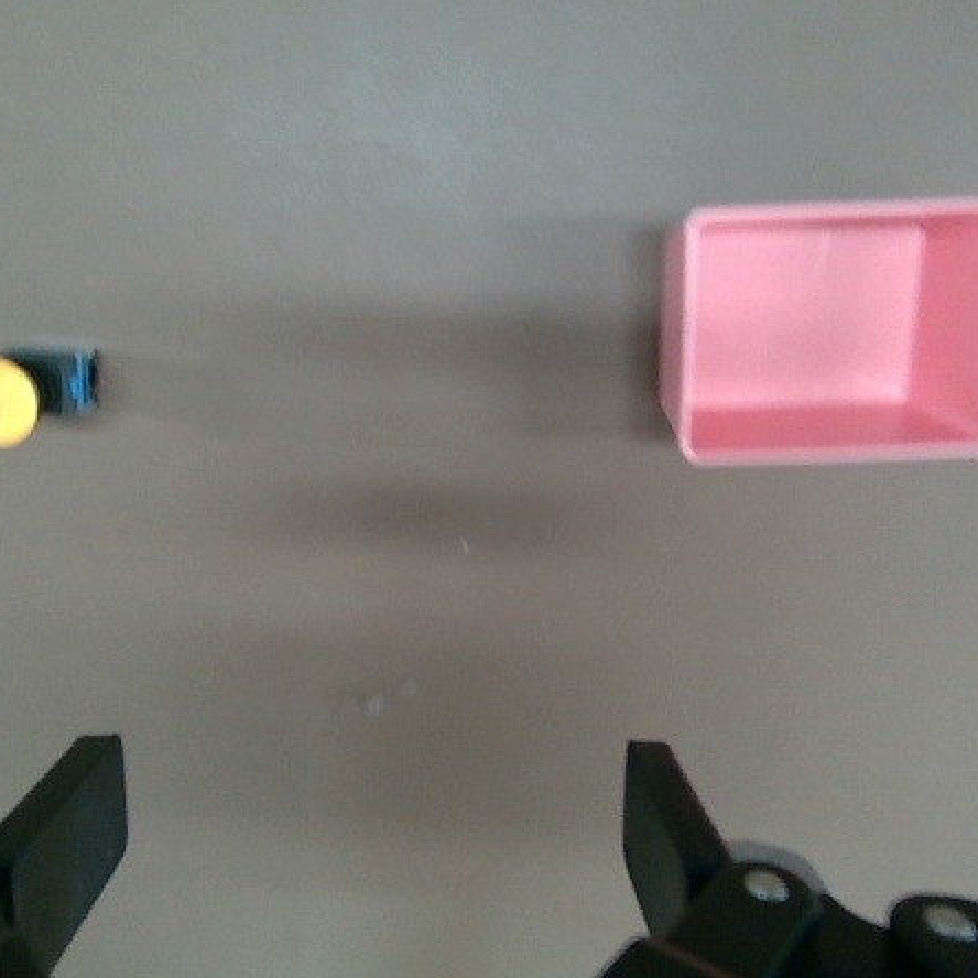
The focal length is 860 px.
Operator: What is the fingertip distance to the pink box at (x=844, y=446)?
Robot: 30.5 centimeters.
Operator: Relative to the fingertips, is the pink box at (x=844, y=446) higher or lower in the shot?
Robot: Higher.
